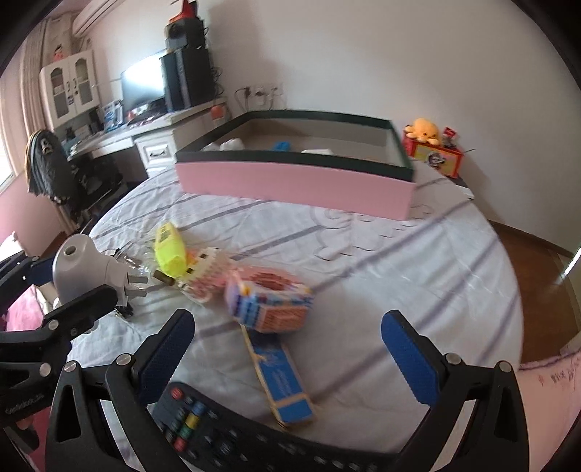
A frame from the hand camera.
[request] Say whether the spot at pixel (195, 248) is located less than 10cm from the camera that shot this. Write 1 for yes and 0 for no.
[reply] 0
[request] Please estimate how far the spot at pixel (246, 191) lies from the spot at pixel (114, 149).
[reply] 131.4cm.
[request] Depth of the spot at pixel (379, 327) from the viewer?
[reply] 13.2cm.
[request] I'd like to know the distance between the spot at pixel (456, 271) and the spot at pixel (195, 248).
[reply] 24.0cm.
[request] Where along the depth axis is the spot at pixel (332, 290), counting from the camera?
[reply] 15.8cm.
